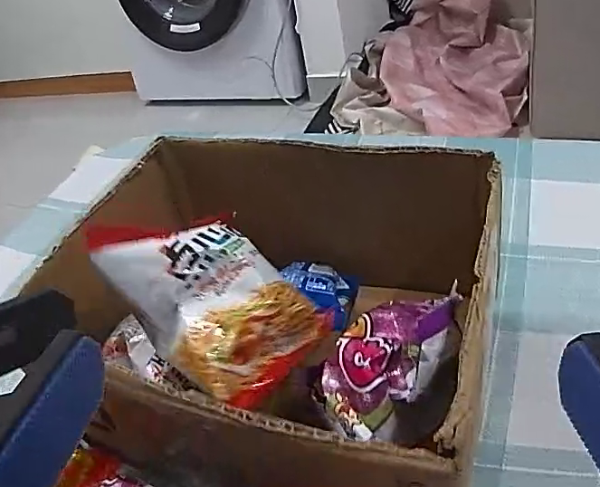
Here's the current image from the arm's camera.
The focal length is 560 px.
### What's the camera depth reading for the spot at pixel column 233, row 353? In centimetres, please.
22.6 cm

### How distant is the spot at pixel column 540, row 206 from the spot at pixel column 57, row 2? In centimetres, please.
221.2 cm

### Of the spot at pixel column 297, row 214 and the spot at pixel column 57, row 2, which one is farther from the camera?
the spot at pixel column 57, row 2

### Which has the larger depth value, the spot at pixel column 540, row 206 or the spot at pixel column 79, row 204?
the spot at pixel column 79, row 204

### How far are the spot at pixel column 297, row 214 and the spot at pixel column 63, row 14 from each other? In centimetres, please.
215.2 cm

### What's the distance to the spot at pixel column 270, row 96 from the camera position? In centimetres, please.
176.1 cm

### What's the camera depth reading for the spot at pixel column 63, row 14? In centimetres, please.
202.3 cm

